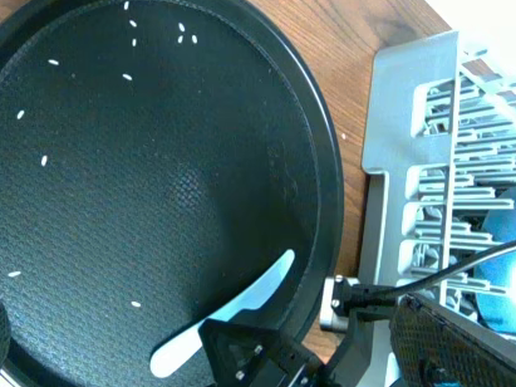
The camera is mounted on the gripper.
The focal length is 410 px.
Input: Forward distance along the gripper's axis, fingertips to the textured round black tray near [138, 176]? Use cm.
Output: 21.6 centimeters
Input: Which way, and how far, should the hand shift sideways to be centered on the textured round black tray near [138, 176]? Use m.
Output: 0.049 meters to the left
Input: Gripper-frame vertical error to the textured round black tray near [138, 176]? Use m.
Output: 0.071 meters down
